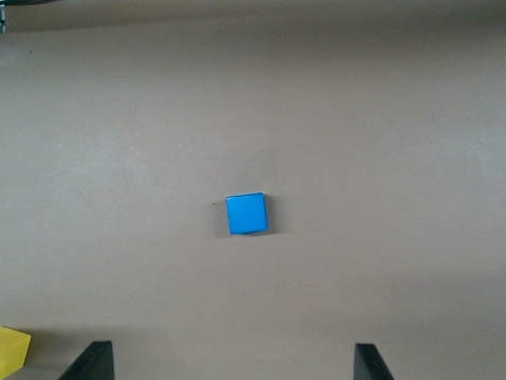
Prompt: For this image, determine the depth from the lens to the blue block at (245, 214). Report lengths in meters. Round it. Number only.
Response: 0.54

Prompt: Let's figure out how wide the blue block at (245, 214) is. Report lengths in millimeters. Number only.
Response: 53

